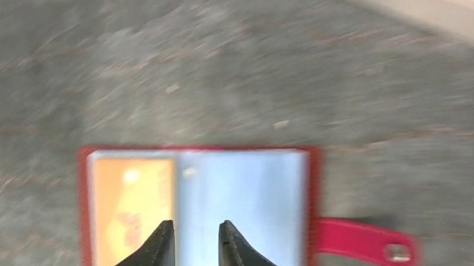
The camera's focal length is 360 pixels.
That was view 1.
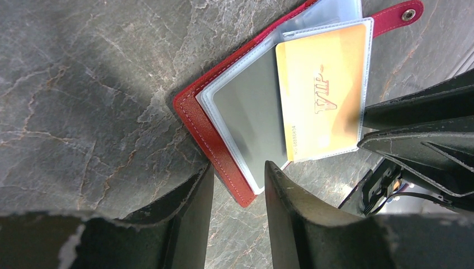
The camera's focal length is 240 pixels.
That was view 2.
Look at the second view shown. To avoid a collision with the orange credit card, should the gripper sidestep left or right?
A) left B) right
A
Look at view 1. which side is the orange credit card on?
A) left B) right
A
